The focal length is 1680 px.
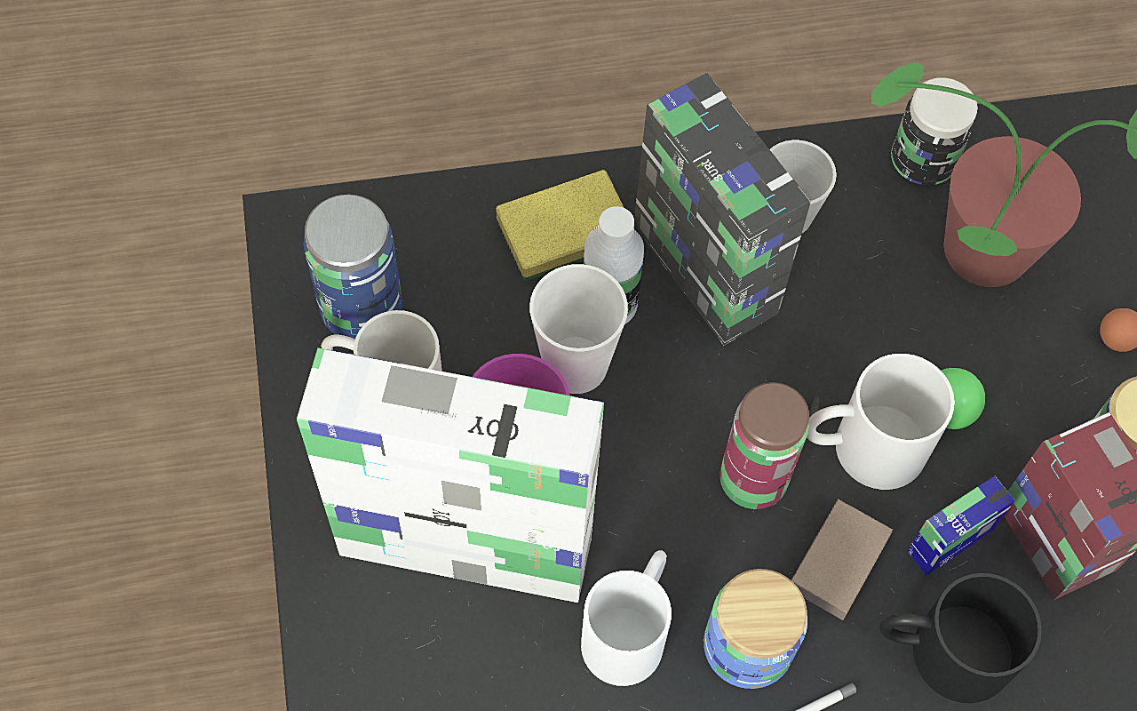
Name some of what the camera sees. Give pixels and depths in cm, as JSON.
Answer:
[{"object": "ball", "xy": [1120, 330], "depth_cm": 151.7}, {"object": "cup", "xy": [578, 322], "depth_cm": 151.7}]

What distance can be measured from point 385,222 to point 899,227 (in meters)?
0.50

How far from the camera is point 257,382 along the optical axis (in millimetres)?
2298

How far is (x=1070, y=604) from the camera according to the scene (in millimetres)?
1441

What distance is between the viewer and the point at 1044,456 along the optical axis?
135.5cm

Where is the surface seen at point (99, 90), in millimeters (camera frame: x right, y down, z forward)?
(-700, -395, 2500)

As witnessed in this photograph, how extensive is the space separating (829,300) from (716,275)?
0.495ft

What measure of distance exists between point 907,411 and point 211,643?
103.9cm

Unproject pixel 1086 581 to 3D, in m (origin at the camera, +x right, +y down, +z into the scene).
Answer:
(0.443, 0.193, 1.434)

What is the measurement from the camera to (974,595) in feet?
4.62

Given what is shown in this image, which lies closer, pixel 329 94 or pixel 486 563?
pixel 486 563

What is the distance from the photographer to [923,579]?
57.02 inches

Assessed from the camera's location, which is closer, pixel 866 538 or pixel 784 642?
pixel 784 642

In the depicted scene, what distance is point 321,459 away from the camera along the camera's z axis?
1.25m

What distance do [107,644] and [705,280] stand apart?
1.05m

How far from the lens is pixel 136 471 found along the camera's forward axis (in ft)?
7.34

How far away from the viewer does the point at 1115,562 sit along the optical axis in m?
1.41
